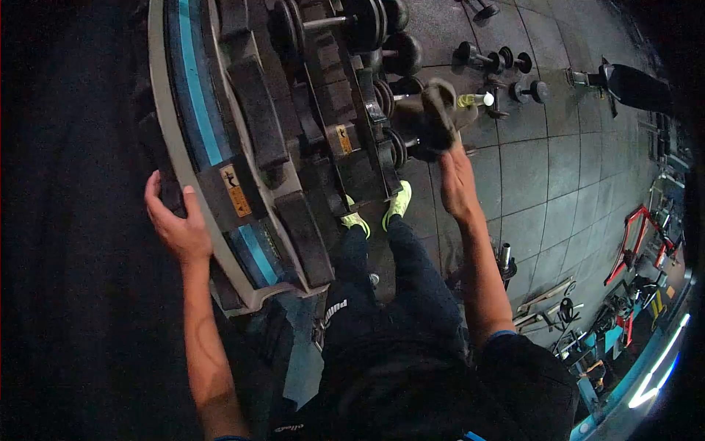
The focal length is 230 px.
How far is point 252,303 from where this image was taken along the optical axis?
361 mm

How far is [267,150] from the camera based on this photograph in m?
0.268

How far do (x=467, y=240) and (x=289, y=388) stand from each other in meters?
0.754

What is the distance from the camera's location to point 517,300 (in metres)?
1.722

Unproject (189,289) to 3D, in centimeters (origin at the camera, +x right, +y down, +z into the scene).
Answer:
(-23.5, 9.3, 25.5)

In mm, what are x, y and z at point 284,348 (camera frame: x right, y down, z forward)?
(-271, 492, 780)

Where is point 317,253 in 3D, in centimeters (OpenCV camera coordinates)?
(-5.6, 4.4, 35.1)

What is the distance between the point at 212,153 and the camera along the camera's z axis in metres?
0.298

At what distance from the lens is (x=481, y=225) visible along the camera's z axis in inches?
12.80

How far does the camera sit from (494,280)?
12.26 inches

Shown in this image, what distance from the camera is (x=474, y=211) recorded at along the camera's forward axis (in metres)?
0.320

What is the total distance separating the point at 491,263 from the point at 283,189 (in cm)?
35.0

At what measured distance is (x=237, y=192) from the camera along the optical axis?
31.9 centimetres

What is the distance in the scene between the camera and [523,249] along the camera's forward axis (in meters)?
1.459
